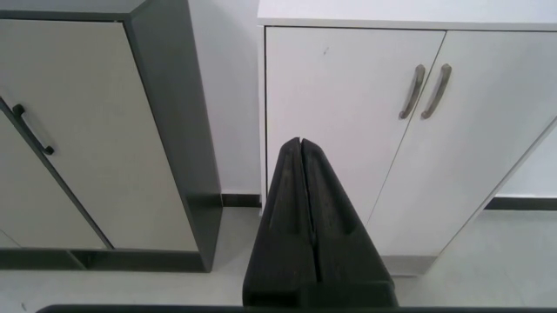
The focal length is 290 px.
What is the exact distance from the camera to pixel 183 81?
1.948 feet

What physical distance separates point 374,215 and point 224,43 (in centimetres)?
53.6

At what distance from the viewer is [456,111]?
0.465 meters

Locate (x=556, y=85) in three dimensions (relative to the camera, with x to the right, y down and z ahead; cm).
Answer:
(42.5, -11.5, 42.9)

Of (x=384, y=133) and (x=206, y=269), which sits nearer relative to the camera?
(x=384, y=133)

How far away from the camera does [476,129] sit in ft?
1.599

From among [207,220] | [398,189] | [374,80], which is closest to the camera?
[374,80]

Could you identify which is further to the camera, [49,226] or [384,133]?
[49,226]

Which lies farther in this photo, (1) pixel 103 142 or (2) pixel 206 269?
(2) pixel 206 269

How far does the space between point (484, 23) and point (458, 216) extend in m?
0.460

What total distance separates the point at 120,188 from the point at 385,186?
569 mm

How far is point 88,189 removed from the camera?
61.6cm

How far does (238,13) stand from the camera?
61.9cm

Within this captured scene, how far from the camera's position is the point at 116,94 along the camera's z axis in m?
0.455

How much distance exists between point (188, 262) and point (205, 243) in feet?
0.338

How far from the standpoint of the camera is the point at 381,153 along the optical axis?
530mm

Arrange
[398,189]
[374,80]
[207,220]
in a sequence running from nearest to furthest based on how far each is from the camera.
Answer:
[374,80] < [398,189] < [207,220]

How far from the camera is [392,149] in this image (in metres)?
0.525

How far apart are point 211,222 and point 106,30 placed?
633 mm

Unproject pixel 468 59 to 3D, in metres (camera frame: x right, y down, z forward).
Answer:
(0.275, -0.146, 0.404)

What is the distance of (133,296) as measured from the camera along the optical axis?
2.741ft

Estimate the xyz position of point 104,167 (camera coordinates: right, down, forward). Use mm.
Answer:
(-349, 13, 569)

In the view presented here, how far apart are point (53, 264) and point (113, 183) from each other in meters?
0.511
